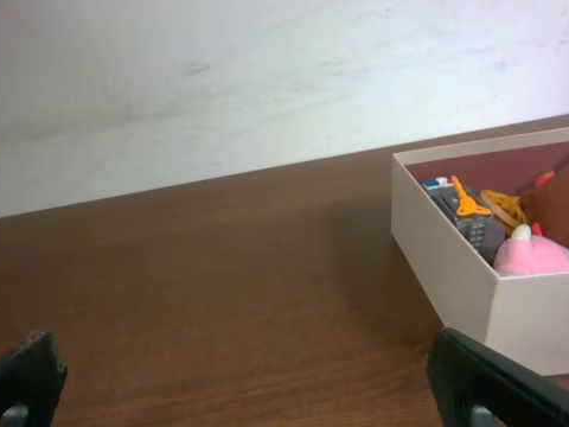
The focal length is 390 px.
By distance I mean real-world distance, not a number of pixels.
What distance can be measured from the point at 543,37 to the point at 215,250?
0.58 m

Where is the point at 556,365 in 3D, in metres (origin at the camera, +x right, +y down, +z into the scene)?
(0.180, 0.101, 0.271)

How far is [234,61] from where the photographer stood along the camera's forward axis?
551 millimetres

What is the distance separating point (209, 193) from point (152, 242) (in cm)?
13.1

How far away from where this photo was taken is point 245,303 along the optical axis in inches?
14.40

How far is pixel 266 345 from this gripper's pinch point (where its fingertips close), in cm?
23.7

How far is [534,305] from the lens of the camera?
0.24 meters

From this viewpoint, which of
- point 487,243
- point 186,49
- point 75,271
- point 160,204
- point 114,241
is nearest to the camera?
point 487,243

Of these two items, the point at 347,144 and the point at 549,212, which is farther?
the point at 347,144

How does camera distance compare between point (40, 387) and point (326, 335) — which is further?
point (326, 335)

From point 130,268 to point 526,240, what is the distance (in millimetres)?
387

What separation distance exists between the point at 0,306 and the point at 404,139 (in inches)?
24.14

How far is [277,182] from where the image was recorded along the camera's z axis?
23.08 inches

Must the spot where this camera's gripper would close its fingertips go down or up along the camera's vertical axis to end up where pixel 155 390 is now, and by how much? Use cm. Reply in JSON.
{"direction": "down", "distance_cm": 10.4}

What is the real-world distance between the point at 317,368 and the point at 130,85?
18.36 inches

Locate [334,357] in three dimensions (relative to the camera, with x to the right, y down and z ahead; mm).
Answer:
(38, 111, 302)

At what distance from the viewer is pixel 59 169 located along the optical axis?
23.02 inches

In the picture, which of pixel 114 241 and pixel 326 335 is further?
pixel 114 241

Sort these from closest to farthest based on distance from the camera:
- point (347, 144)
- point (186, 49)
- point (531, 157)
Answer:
point (531, 157) < point (186, 49) < point (347, 144)

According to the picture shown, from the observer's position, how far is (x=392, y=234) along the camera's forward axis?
0.43 metres

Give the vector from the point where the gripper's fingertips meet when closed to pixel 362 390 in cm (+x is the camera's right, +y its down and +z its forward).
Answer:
(6.4, 9.0, 18.0)

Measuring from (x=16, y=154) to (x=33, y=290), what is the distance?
26.5 centimetres

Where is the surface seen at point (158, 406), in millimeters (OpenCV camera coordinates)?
(-94, 144, 278)

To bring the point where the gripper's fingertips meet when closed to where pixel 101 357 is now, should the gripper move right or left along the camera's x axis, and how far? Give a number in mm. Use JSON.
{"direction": "left", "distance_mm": 152}

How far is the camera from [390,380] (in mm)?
280

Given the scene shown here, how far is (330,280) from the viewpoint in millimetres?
380

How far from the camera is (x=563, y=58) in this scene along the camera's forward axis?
0.62 m
